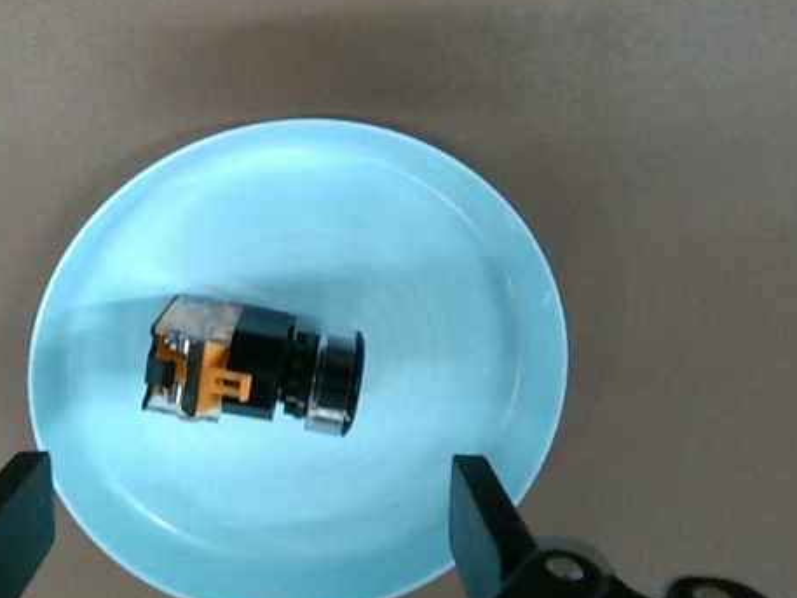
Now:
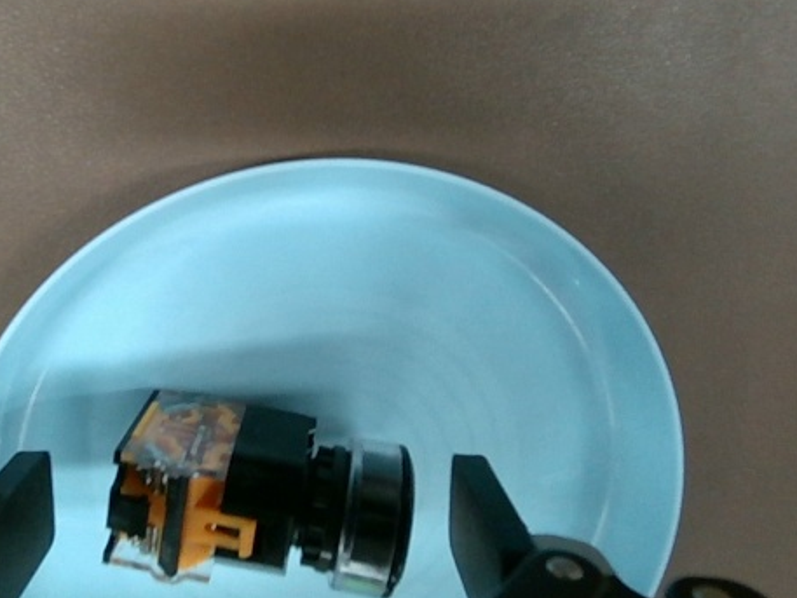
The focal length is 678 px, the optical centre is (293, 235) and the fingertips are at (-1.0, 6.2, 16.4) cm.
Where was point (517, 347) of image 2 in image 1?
[447, 267]
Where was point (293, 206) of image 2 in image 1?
[278, 156]
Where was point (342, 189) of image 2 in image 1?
[314, 142]
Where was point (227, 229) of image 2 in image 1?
[229, 173]
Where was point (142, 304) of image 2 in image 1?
[165, 231]
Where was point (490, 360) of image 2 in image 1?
[427, 276]
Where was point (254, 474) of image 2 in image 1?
[250, 344]
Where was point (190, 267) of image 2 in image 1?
[202, 202]
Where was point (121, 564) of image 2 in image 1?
[154, 410]
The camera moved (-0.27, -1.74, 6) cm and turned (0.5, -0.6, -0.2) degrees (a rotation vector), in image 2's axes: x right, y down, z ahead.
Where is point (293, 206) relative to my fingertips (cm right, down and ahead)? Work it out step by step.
Same point in image 1: (278, 156)
Lens distortion: small
With the camera's turn undone = (278, 156) rotated by (-0.5, 0.6, 0.2) degrees = (285, 162)
Disparity in y = 162 - 206 = -44 px
Pixels from centre = 162 - 235 = -73 px
Depth = (focal length * move down - pixels from centre * move ahead) / disparity = (678 * (-1.74) - (-73) * 6) / (-44) = (-1179.72 - (-438)) / (-44) = -741.72 / (-44) = 16.9 cm
Right of the camera = (x - centre x) * depth / focal length = (293 - 293) * 16.9 / 678 = 0.0 cm
Down from the camera = (y - centre y) * depth / focal length = (206 - 235) * 16.9 / 678 = -0.7 cm
From the fingertips = (right, down, depth) - fingertips = (0.0, -0.7, 16.9) - (-1.0, 6.2, 16.4) = (1.0, -6.9, 0.5) cm
Would closing now pinch that exact spot? no
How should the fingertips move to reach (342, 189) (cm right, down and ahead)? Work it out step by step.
Same point in image 1: (314, 142)
Lens distortion: small
With the camera's turn undone = (314, 142) rotated by (-0.5, 0.6, 0.2) degrees = (321, 148)
Disparity in y = 148 - 189 = -41 px
Pixels from centre = 148 - 235 = -87 px
Depth = (focal length * move down - pixels from centre * move ahead) / disparity = (678 * (-1.74) - (-87) * 6) / (-41) = (-1179.72 - (-522)) / (-41) = -657.72 / (-41) = 16.0 cm
Right of the camera = (x - centre x) * depth / focal length = (342 - 293) * 16.0 / 678 = 1.2 cm
Down from the camera = (y - centre y) * depth / focal length = (189 - 235) * 16.0 / 678 = -1.1 cm
From the fingertips = (right, down, depth) - fingertips = (1.2, -1.1, 16.0) - (-1.0, 6.2, 16.4) = (2.2, -7.3, -0.4) cm
Would closing now pinch that exact spot? no
